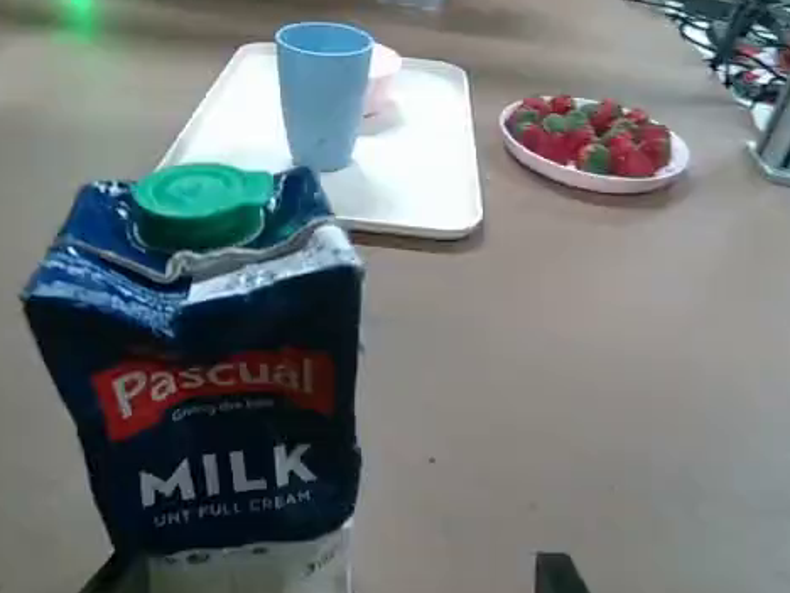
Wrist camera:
left/right + up/down from the gripper's centerline to the blue cup
Measure in millimetres.
39 millimetres left and 220 millimetres up

What side-to-side motion aligns the claw with the tray at (409, 183)? Measure in millimetres.
29 millimetres right

How much does the wrist need to advance for the fingertips to be even with the tray at (409, 183)? Measure in millimetres.
427 millimetres

How far ahead of the fingertips is the blue cup, measured along the gripper's pointing direction? Measure in millimetres.
365 millimetres

